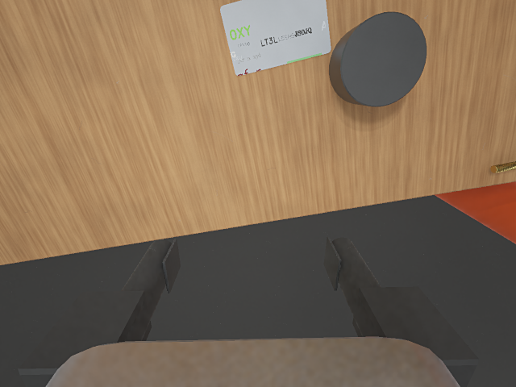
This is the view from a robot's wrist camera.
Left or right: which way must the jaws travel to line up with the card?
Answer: Right.
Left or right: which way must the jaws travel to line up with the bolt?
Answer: Right.
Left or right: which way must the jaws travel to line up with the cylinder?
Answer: Right.
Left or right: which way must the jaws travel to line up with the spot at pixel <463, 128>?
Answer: Right.
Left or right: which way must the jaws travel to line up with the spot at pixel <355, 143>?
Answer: Right.
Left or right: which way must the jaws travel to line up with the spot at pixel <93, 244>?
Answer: Left.
